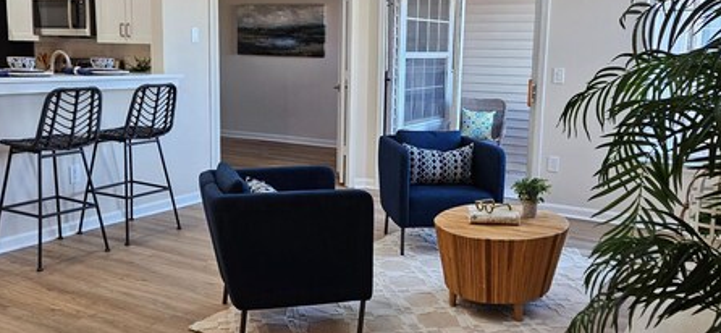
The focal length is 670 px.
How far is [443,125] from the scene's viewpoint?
6172 mm

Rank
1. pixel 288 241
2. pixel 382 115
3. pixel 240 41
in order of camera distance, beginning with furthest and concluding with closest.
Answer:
pixel 240 41
pixel 382 115
pixel 288 241

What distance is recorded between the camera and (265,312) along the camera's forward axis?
11.1 feet

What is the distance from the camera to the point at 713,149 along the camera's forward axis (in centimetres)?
138

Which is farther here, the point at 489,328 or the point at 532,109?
the point at 532,109

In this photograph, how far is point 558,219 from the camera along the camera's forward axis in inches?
144

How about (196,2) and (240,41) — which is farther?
(240,41)

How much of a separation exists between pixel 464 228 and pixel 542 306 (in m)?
0.61

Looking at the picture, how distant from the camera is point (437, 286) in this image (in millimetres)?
3781

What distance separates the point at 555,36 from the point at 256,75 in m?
4.89

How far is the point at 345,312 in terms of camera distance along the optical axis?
3.39 metres

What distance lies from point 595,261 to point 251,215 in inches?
56.1

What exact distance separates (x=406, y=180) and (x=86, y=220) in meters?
2.38

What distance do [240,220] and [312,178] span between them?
88 cm

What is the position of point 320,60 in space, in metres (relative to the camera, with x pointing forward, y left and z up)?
(8.62, 0.51, 1.37)

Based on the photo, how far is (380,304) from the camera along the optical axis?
11.5ft

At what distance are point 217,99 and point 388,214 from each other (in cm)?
204

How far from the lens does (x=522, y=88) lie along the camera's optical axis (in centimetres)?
680

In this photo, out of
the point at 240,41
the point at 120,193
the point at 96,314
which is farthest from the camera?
the point at 240,41

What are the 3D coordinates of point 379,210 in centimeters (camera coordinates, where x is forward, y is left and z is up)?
(547, -15, -36)

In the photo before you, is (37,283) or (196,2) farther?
(196,2)

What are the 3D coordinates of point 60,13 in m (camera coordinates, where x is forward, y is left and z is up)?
(5.93, 2.70, 1.37)

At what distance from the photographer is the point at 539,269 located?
131 inches
